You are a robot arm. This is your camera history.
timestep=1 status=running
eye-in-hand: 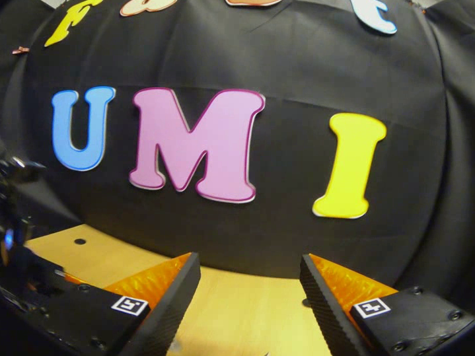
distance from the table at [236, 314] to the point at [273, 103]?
618 millimeters
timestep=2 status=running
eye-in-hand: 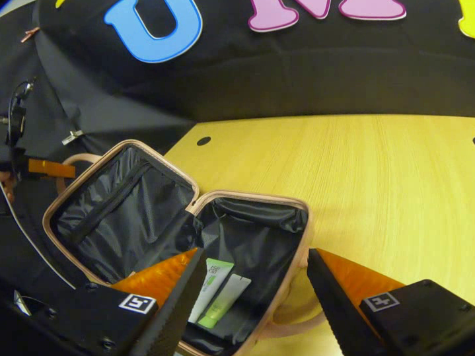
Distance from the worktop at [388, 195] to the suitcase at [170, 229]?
423 millimeters
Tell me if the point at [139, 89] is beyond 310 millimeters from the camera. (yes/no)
yes
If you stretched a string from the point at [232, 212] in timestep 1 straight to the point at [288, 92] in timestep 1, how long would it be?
371 millimeters
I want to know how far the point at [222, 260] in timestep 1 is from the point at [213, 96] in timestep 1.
537 millimeters
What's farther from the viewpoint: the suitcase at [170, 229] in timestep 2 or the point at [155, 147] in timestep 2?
the point at [155, 147] in timestep 2
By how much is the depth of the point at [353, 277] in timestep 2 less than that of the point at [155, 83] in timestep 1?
392 millimeters
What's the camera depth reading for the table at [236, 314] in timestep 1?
447 millimeters
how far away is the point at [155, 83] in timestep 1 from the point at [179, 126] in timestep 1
161 millimeters
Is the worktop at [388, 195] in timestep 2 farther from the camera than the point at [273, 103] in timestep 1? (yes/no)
no
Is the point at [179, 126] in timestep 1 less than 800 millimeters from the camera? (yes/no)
yes
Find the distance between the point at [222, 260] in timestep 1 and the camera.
623 millimeters
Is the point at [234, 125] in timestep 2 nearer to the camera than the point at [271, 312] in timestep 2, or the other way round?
the point at [271, 312] in timestep 2
